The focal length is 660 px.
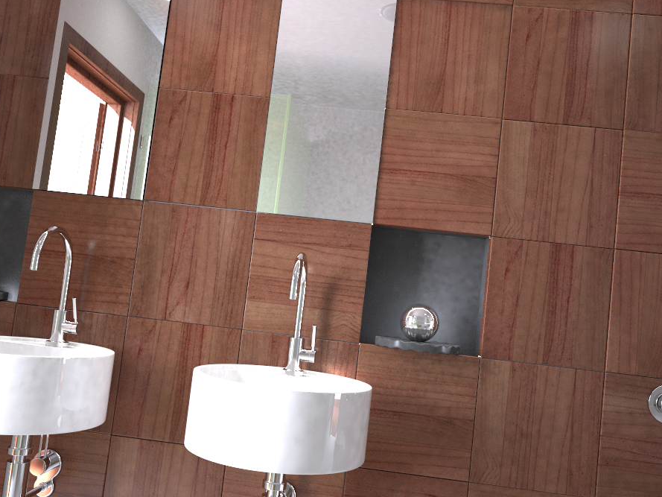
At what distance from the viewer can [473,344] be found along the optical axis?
183 centimetres

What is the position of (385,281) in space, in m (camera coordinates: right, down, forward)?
(0.15, 0.09, 1.87)

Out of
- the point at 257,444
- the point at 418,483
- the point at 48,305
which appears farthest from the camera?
the point at 48,305

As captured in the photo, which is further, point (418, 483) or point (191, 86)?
point (191, 86)

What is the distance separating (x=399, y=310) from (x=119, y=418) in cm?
81

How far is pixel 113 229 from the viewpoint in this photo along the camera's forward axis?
71.5 inches

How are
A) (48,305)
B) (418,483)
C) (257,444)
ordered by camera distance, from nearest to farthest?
(257,444) → (418,483) → (48,305)

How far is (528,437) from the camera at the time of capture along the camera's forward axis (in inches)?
66.5

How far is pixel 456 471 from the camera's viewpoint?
169 cm

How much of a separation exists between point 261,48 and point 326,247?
0.58m

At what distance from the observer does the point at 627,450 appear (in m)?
1.66

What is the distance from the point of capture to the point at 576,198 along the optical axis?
173 centimetres

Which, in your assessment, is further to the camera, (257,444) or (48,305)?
(48,305)

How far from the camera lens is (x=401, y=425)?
1.71 meters

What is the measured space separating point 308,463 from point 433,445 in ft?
1.59

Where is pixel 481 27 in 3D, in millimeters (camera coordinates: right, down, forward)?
(410, -601, 1795)

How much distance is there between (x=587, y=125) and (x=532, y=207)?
0.26 metres

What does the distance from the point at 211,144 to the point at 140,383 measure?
0.67m

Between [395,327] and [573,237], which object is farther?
[395,327]

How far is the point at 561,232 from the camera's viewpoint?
68.0 inches

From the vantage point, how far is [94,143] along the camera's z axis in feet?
6.03

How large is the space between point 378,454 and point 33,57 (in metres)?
1.46

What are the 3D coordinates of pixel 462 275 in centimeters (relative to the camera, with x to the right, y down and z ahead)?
(37, 8, 185)
